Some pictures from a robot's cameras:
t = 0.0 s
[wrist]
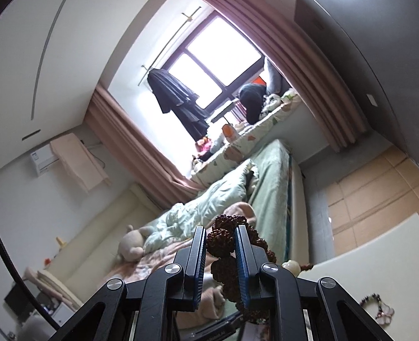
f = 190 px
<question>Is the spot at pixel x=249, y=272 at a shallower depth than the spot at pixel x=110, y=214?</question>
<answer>yep</answer>
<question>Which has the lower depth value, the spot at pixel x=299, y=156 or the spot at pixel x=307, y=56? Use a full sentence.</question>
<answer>Depth-wise, of the spot at pixel x=299, y=156 and the spot at pixel x=307, y=56, the nearer is the spot at pixel x=307, y=56.</answer>
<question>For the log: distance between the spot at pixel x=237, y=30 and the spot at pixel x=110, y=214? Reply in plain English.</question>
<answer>Straight-line distance, the spot at pixel x=237, y=30 to the spot at pixel x=110, y=214: 3.07 m.</answer>
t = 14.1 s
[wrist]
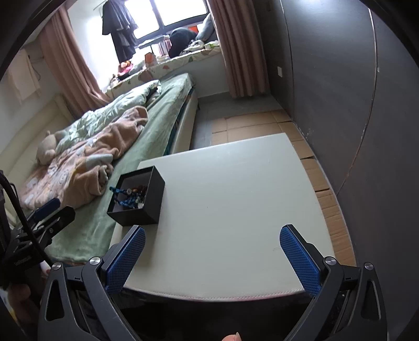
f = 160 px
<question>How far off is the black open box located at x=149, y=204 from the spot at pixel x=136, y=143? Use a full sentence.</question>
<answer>Taking depth into account, the spot at pixel x=136, y=143 and the black open box located at x=149, y=204 are 0.39 m apart.</answer>
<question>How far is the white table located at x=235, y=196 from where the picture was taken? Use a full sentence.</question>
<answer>The picture puts the white table located at x=235, y=196 at a depth of 0.31 m.</answer>
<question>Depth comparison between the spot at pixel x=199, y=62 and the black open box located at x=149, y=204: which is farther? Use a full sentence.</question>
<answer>Measured from the camera, the farther of the spot at pixel x=199, y=62 and the black open box located at x=149, y=204 is the spot at pixel x=199, y=62.</answer>
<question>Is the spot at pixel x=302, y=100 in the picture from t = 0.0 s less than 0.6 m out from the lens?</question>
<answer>nope</answer>
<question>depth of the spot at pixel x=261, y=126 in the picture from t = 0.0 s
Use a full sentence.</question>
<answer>The spot at pixel x=261, y=126 in the picture from t = 0.0 s is at a depth of 1.74 m.</answer>
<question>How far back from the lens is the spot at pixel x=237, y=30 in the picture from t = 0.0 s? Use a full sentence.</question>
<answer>Relative to the camera, the spot at pixel x=237, y=30 in the picture from t = 0.0 s sits at a depth of 2.22 m.</answer>
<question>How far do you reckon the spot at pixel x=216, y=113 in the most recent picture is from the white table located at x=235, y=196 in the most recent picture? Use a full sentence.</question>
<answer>Measured in 3D, the distance from the spot at pixel x=216, y=113 in the most recent picture to the white table located at x=235, y=196 in the most recent picture is 1.42 m.</answer>
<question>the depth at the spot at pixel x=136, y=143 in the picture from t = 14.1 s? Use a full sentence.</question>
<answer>From where the picture was taken, the spot at pixel x=136, y=143 in the picture from t = 14.1 s is about 0.59 m away.</answer>
